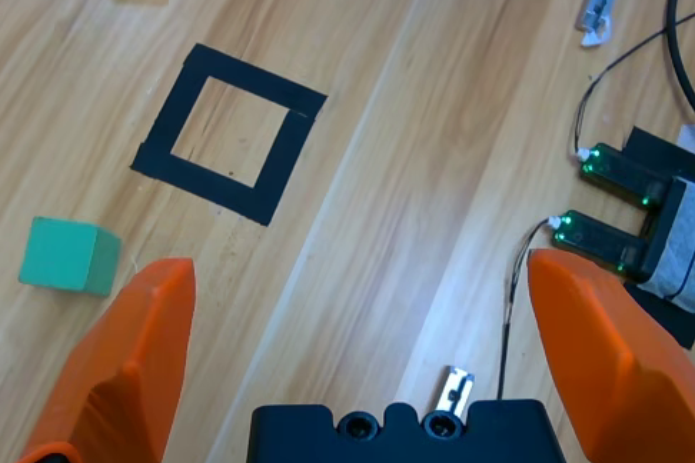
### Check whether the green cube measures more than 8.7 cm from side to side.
nope

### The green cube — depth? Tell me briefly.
The camera is separated from the green cube by 33.0 cm.

